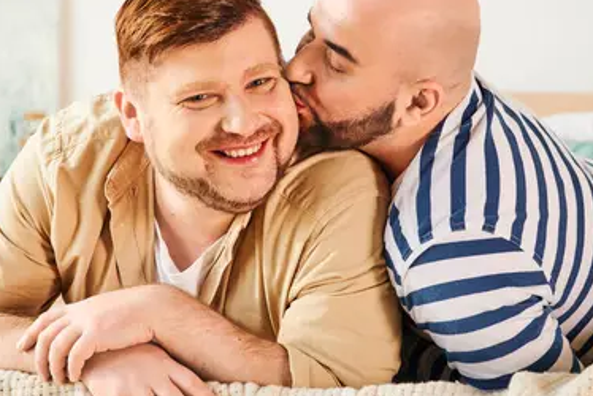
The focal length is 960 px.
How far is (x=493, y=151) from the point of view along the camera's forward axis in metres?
1.25

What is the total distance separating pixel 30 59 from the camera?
3.47 meters

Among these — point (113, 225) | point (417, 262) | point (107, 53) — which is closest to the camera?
point (417, 262)

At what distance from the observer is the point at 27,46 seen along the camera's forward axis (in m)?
3.47

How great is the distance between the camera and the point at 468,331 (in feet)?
3.83

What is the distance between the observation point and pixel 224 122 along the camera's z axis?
1247 millimetres

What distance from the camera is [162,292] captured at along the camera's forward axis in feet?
4.00

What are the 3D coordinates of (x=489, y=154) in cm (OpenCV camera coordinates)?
(25, -6, 124)

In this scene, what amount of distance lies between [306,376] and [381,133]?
0.36 meters

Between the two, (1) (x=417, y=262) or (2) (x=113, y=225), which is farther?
(2) (x=113, y=225)

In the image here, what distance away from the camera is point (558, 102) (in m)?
3.20

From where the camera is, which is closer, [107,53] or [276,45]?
[276,45]

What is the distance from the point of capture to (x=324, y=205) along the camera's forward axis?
1.28 meters

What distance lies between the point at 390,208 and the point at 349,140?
0.13 m

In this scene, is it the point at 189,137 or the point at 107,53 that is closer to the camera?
the point at 189,137

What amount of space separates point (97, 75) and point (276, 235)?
93.0 inches

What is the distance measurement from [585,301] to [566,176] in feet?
0.56

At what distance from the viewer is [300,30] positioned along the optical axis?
11.2ft

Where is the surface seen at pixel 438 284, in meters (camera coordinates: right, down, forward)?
(0.17, 0.10, 1.17)

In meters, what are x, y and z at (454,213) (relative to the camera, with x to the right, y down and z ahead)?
(0.19, 0.02, 1.18)

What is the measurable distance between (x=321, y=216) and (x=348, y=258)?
0.07m

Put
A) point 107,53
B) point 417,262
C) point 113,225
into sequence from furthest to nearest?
point 107,53 > point 113,225 > point 417,262

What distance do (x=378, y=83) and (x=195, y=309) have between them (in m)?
0.39
